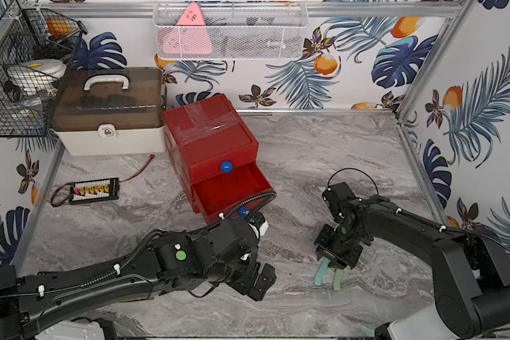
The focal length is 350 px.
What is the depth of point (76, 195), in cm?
101.1
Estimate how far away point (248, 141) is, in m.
0.873
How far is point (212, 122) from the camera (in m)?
0.911
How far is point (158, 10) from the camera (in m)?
0.930
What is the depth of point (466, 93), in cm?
95.5
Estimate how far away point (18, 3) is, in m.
0.915
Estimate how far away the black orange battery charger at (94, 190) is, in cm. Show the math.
Opposite edges: (69, 194), (118, 187)
True size ≈ 14.2 cm
Apparent size = √((118 - 69)² + (194 - 187)²) = 49 px
Distance from the camera = focal length × true size / apparent size = 350 × 14.2 / 49 = 101.4 cm
